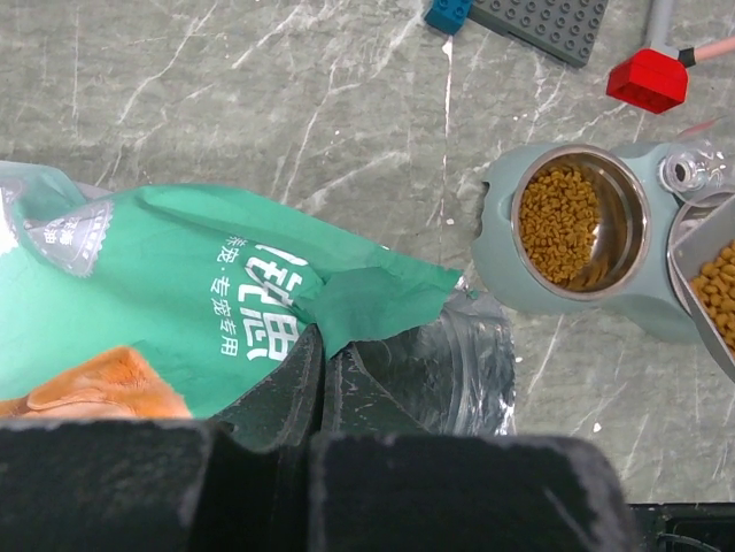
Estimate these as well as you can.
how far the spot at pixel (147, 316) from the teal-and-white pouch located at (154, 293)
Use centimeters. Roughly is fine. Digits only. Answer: 1
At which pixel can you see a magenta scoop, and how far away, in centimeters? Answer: magenta scoop not visible
